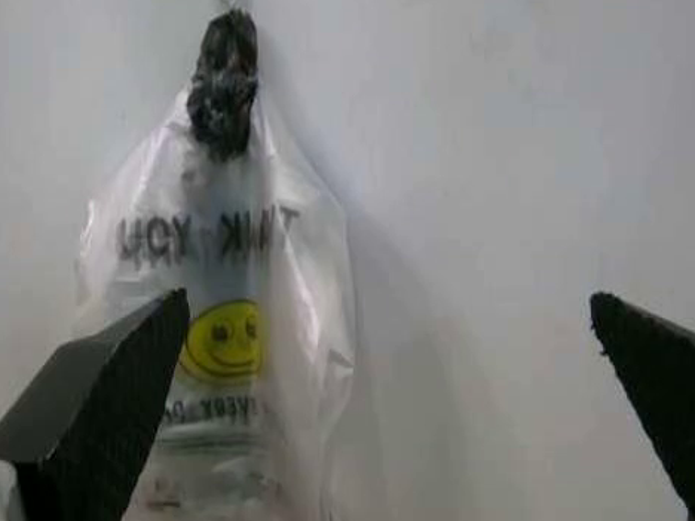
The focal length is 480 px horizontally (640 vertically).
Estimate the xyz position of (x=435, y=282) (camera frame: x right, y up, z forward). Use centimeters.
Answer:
(9.3, -1.8, 51.3)

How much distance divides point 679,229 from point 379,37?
1.119ft

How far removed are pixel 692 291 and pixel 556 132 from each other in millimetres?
193

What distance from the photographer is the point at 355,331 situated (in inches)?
20.28

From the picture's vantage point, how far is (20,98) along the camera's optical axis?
1.728ft

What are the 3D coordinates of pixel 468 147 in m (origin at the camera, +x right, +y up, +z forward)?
(0.123, 0.086, 0.501)

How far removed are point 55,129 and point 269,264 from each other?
0.292 metres

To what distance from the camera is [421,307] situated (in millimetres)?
515

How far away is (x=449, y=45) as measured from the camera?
0.493 meters

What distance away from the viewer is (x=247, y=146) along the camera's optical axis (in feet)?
1.568

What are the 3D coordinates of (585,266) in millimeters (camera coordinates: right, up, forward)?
(248, -5, 507)

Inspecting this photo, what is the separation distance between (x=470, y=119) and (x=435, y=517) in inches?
12.76

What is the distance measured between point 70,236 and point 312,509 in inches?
14.03

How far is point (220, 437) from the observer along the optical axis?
49.1cm

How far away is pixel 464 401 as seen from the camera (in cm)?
52.0

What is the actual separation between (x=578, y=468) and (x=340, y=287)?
31.7 cm

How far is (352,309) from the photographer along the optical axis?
476 mm

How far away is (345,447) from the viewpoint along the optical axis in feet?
1.725

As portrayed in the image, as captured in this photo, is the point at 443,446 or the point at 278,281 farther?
the point at 443,446
